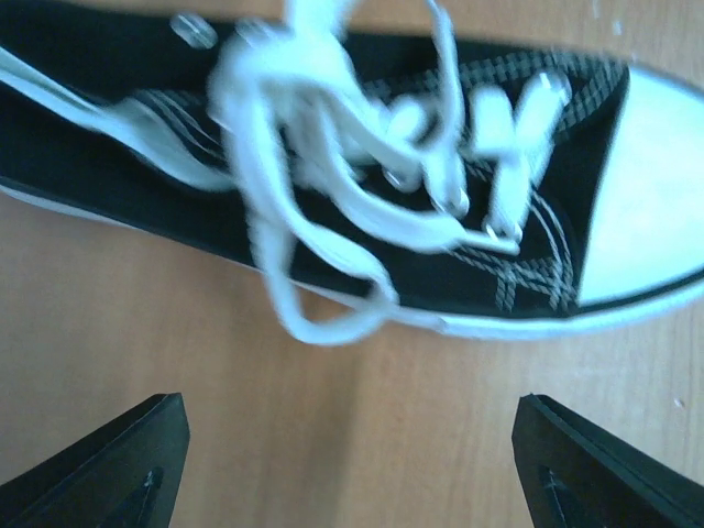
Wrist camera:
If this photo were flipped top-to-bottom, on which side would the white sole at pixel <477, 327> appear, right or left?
right
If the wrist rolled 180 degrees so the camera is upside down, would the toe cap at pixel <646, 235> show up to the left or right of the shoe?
left
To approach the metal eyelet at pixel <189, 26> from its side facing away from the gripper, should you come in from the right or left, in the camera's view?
left
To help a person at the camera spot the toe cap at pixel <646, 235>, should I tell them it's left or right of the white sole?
right
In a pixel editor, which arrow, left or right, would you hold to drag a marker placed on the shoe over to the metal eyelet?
left
